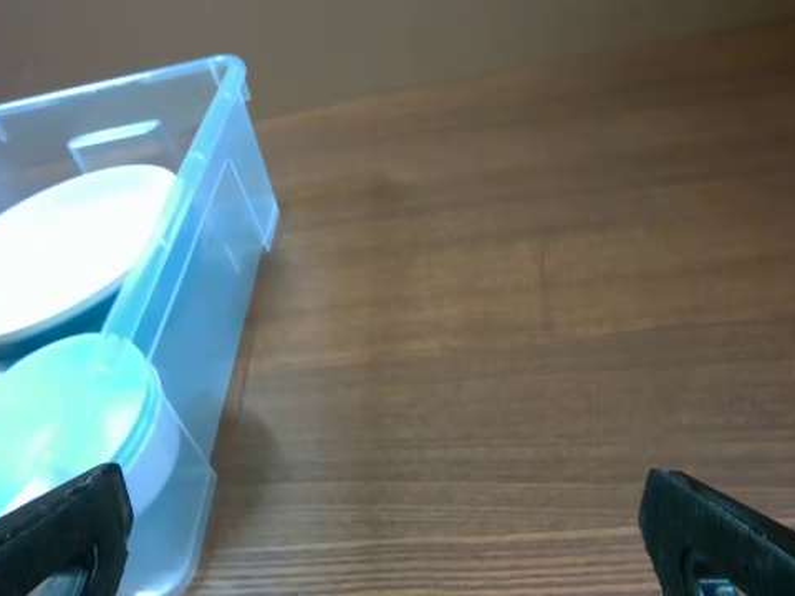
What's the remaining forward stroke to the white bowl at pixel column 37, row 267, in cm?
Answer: 32.6 cm
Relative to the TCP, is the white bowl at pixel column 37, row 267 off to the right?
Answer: no
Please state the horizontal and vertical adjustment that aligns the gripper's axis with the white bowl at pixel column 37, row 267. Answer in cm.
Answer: left by 29.4 cm / down by 8.6 cm
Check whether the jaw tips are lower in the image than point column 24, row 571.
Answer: no
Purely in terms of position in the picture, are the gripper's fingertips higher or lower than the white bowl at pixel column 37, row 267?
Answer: lower
